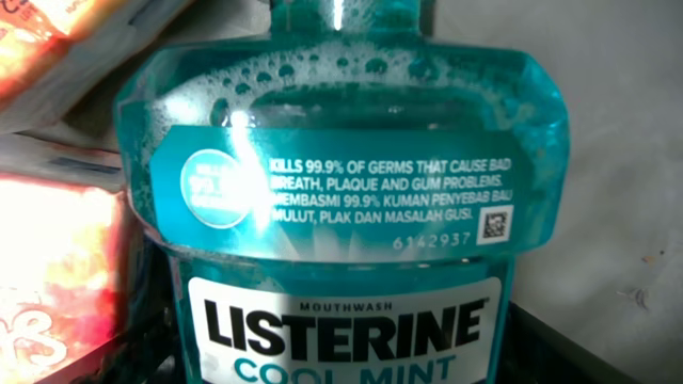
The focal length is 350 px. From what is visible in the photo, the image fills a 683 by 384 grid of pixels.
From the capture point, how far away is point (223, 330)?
0.202 feet

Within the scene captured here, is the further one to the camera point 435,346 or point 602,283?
point 602,283

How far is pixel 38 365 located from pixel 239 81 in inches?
2.75

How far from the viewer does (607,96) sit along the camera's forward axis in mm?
84

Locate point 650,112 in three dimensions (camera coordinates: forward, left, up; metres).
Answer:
(0.085, -0.076, 0.020)

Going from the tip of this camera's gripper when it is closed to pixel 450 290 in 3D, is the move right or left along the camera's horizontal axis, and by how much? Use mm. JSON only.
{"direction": "right", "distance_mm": 19}

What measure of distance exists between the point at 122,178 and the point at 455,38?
79 millimetres

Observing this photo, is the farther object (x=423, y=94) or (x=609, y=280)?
(x=609, y=280)

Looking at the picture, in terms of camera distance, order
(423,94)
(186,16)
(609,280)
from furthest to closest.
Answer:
(609,280), (186,16), (423,94)

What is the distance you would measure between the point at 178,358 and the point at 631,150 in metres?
0.125

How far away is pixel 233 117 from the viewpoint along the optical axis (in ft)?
0.166

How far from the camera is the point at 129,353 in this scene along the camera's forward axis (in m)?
0.066

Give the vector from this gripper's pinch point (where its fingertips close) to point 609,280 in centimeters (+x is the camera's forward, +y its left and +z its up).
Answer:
(0.4, -7.8, 0.8)

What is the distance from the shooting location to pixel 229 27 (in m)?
0.078

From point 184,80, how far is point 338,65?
0.024m

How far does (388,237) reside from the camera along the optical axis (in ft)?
0.175

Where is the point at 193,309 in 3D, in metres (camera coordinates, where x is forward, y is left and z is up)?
(0.063, 0.027, -0.021)

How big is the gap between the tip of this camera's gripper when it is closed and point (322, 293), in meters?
0.043

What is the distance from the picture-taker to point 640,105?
0.085 metres

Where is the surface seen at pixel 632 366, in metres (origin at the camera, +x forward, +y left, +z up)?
(0.098, -0.083, -0.050)

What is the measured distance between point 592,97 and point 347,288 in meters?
0.078

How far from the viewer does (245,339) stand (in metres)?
0.061

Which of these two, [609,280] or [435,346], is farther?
[609,280]

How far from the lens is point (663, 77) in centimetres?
8.2

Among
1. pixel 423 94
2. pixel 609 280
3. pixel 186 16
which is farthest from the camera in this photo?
pixel 609 280

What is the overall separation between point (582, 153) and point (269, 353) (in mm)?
89
